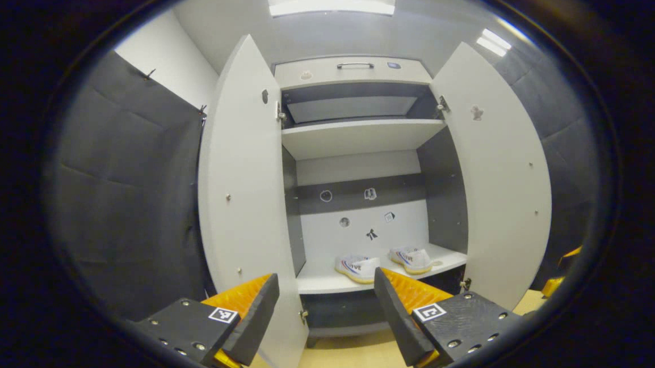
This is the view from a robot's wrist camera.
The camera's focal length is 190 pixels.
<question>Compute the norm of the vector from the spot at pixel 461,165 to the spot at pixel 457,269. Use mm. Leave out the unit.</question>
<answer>370</answer>
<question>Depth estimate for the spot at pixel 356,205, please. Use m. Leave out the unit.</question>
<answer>0.681</answer>
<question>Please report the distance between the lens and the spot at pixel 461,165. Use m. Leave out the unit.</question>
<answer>0.401</answer>
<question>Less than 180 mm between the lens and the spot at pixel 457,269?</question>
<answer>No.</answer>
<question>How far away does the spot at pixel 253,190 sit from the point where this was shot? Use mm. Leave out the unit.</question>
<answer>264</answer>
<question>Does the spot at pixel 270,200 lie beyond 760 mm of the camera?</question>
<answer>No.</answer>
